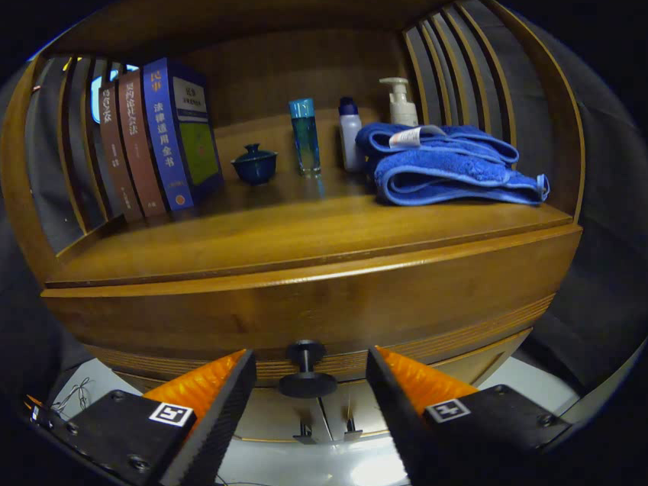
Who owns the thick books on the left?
Can't tell from the photo.

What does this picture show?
A gripper with orange pads is in front of a wooden cabinet whose shelf holds books, a small lidded bowl, bottles and a folded blue towel.

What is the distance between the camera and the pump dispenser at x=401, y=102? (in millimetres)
324

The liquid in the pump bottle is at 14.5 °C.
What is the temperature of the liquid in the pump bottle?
The liquid is at 14.5 °C.

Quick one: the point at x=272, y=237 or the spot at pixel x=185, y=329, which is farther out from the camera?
point at x=272, y=237

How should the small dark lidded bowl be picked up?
Gently, keeping it upright so the lid stays on.

